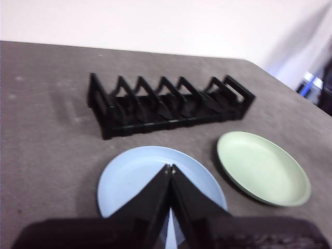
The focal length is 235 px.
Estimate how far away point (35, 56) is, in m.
0.608
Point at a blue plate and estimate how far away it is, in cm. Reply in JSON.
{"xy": [135, 172], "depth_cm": 40.4}
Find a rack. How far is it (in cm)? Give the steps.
Position in the image: (168, 104)
Edges: (88, 106), (248, 108)
Apparent size = sqrt((248 - 88)^2 + (108 - 106)^2) = 160 px
Real size: about 41.0 cm
Depth = focal length * real size / apparent size = 235 * 41.0 / 160 = 60.2 cm
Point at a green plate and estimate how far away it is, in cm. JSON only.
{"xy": [262, 166], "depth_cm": 52.1}
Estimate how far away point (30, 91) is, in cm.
49.3
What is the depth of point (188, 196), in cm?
9.3
